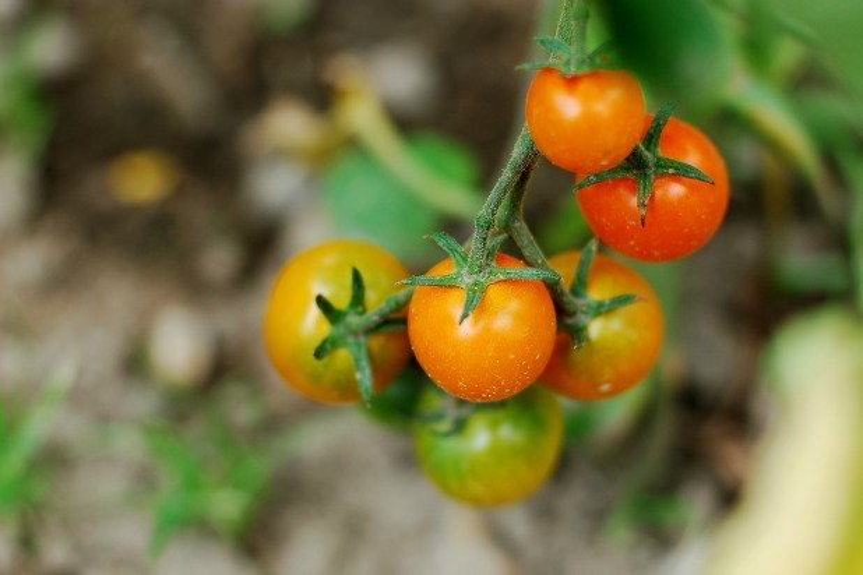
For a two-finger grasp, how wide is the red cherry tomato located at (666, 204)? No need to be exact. 2cm.
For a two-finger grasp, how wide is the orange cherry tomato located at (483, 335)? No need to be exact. 2cm.
